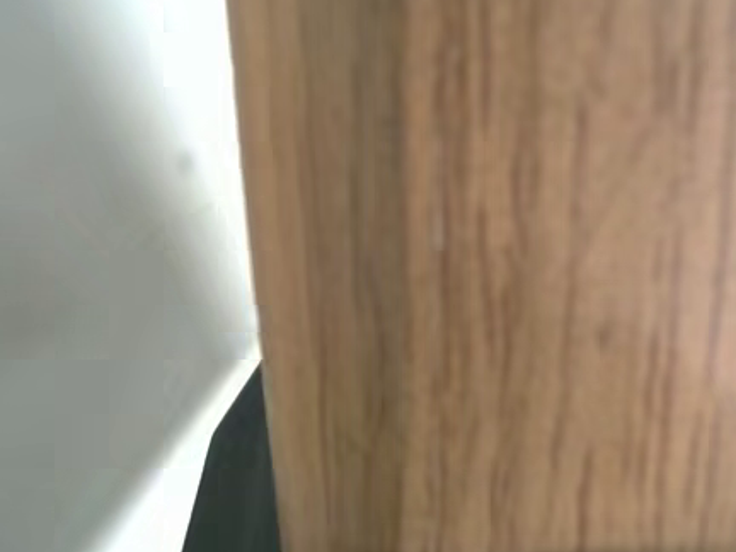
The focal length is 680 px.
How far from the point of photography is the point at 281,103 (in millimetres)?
48

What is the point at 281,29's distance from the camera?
45 mm

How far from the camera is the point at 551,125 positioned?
0.045 m

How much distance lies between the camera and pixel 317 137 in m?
0.048

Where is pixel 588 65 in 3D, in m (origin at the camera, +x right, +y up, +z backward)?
(0.015, 0.014, -0.043)

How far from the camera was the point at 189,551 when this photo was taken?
61 millimetres

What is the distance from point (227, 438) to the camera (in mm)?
69

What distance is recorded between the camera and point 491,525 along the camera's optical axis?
2.15 inches

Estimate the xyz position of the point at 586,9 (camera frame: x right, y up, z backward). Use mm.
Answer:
(14, 17, -42)

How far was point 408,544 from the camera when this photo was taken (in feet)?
0.182

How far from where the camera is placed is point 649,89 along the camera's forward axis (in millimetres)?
44

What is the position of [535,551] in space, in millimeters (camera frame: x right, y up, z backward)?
(14, -22, -56)
